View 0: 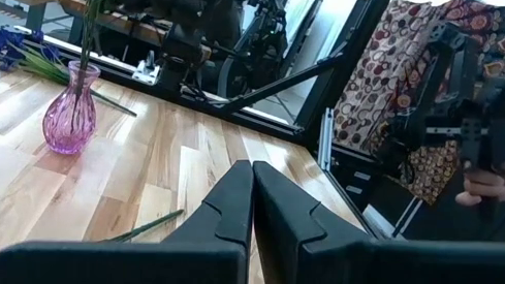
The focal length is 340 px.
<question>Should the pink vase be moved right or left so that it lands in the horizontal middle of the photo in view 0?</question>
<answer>Right</answer>
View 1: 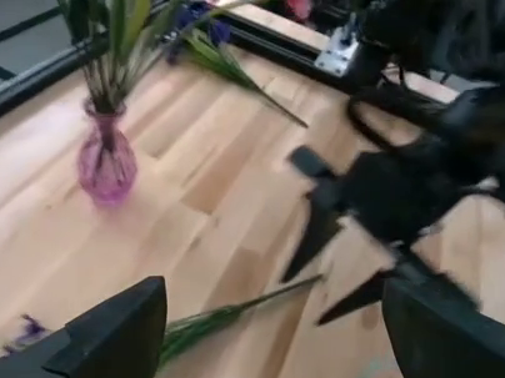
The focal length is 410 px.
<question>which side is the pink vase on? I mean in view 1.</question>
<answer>Left</answer>
